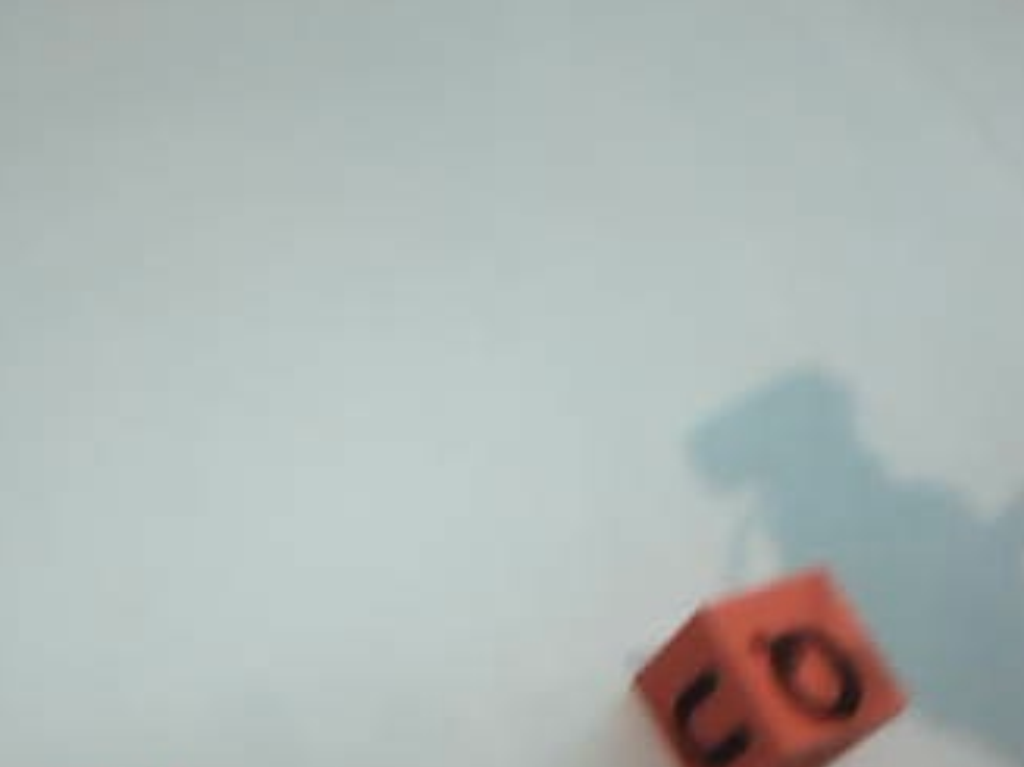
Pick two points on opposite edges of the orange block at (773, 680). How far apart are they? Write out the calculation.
True span ≈ 7.2 cm
Opposite edges: (667, 741), (863, 629)
Span in pixels = √((863 - 667)² + (741 - 629)²) = 226 px
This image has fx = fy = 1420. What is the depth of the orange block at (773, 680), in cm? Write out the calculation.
Distance = focal length · true span / span in pixels = 1420 · 7.2 / 226 = 45.2 cm
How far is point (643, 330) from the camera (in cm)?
58.6
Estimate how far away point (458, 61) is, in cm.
64.7
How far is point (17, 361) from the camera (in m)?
0.498
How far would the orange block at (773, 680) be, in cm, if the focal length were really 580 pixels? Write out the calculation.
Distance = focal length · true span / span in pixels = 580 · 7.2 / 226 = 18.5 cm
